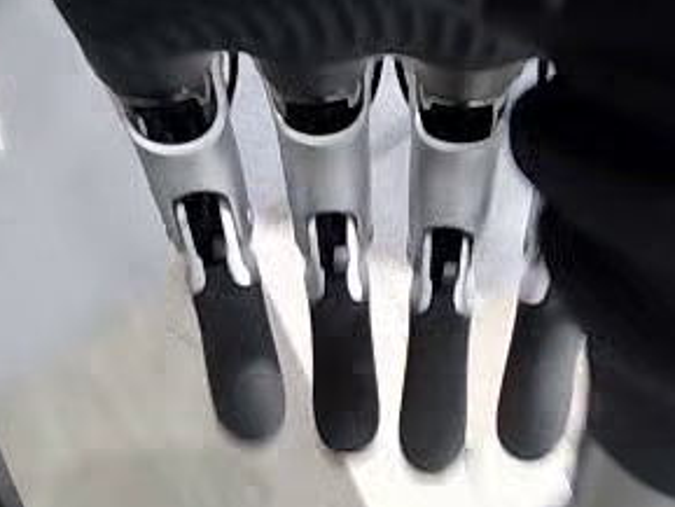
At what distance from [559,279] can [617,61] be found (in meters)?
0.028

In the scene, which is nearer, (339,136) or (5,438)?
(339,136)

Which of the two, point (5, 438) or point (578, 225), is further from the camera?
point (5, 438)

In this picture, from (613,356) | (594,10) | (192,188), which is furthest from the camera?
(192,188)

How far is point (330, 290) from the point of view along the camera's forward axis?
5.71 inches

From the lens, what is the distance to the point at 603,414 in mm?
93

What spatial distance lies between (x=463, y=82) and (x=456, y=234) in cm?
3.4

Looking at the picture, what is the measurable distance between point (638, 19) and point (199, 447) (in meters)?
0.293

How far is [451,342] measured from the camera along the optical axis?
0.465 feet

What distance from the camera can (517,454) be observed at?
0.143 metres

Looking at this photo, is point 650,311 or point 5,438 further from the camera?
point 5,438

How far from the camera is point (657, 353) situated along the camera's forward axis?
0.252ft

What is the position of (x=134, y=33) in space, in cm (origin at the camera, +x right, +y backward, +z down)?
(-2.2, -8.9, -2.3)

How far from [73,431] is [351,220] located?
255mm

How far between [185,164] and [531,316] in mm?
64

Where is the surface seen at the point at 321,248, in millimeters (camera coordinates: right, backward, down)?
(-3, -142, 0)

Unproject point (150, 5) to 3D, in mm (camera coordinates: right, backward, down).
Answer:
(-19, -84, -25)

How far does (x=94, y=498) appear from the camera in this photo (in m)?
0.337

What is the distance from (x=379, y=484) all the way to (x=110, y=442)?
5.01 inches

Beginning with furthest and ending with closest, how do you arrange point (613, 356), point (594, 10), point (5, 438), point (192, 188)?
point (5, 438)
point (192, 188)
point (613, 356)
point (594, 10)

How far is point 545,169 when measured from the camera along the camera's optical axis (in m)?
0.074

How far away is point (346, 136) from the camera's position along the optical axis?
0.422 ft

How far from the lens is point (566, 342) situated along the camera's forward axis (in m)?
0.127
